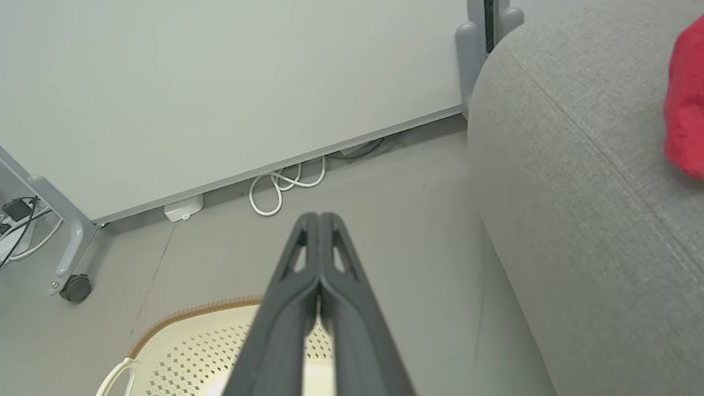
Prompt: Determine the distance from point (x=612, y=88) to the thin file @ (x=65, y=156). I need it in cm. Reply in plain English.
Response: I'd need a view that shows the thin file, and this one doesn't.

Prompt: Give a pixel on the seat, and its distance along the optical axis in cm.
Response: (x=613, y=252), 22.9 centimetres

Prompt: Find the depth of point (x=4, y=290). I need it in cm. Reply in plain English.
Response: The distance from the camera to point (x=4, y=290) is 90.3 centimetres.

Prompt: Point to the basket, then give the depth in cm.
Response: (x=172, y=391), 50.2 centimetres

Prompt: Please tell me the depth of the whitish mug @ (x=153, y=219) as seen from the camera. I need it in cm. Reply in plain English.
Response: I can't see the whitish mug here.

